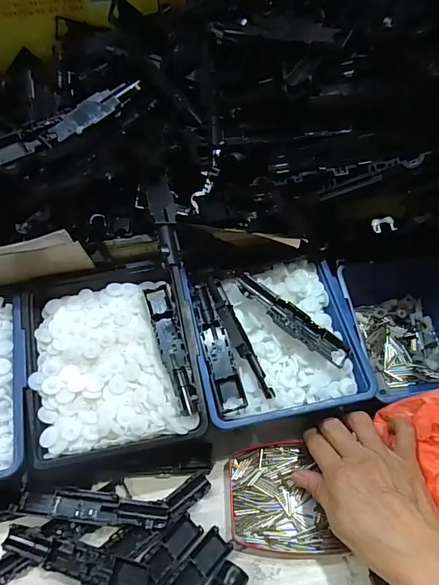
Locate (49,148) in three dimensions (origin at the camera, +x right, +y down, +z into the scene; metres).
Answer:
(-0.147, -0.124, 0.348)

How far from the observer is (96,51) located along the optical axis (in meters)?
0.425

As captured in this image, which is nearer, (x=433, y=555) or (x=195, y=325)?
(x=433, y=555)

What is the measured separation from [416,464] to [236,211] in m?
0.251

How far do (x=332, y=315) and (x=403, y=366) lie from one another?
9.3cm

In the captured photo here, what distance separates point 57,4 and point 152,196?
272mm

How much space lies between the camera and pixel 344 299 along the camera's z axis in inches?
15.28

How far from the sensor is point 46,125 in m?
0.360

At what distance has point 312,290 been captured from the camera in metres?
0.392

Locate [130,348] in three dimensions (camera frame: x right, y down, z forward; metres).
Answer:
(-0.078, 0.049, 0.355)

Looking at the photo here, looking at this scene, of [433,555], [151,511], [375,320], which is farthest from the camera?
[375,320]

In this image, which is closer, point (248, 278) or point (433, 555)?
point (433, 555)

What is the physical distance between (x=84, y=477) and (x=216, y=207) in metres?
0.260

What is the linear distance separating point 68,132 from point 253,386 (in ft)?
0.902

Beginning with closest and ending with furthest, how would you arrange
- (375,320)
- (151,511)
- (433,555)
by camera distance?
(433,555), (151,511), (375,320)

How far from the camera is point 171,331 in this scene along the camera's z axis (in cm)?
36.0

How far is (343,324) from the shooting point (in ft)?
1.228

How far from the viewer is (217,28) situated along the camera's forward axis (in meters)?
0.369

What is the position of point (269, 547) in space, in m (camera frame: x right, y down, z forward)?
(0.040, 0.203, 0.321)

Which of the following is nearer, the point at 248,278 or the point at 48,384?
the point at 48,384

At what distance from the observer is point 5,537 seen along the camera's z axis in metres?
0.322

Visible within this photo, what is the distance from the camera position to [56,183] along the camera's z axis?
33.2 cm

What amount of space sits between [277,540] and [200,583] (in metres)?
0.067
